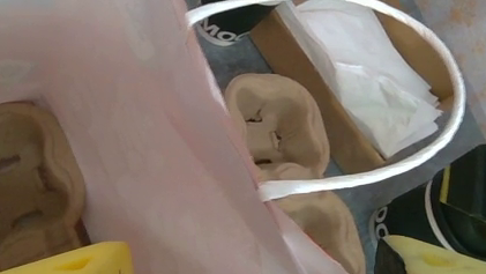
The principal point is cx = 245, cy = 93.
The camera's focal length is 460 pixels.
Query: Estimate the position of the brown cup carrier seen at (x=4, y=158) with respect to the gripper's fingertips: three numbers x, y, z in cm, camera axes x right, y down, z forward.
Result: -18.1, 1.4, 24.1
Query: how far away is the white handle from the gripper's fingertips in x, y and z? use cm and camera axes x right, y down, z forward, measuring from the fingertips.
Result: 0.7, -0.4, 5.1
